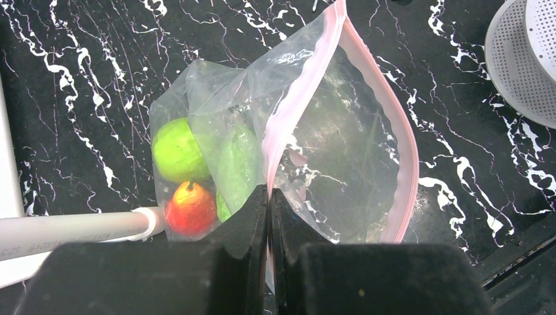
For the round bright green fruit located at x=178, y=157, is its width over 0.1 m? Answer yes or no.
no
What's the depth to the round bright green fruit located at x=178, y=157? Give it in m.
0.297 m
